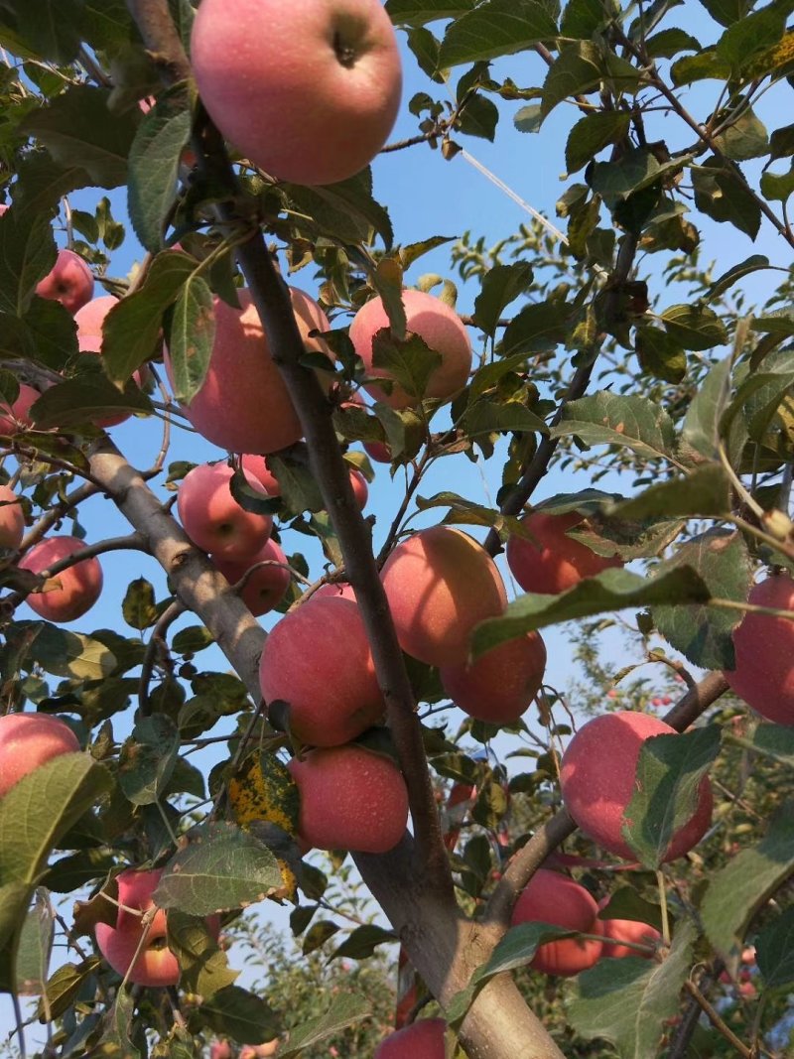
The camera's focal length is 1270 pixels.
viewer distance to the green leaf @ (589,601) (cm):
46
